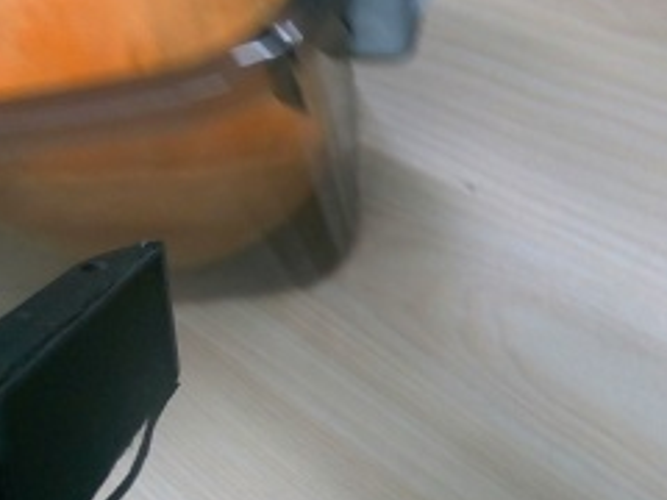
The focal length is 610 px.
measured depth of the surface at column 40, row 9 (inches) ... 8.1
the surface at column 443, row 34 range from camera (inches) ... 11.5
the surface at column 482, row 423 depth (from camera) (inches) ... 8.0
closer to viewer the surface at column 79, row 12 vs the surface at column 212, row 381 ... surface at column 79, row 12
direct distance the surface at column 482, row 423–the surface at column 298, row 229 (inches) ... 3.6
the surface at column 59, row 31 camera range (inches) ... 8.0
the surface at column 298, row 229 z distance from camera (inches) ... 7.8
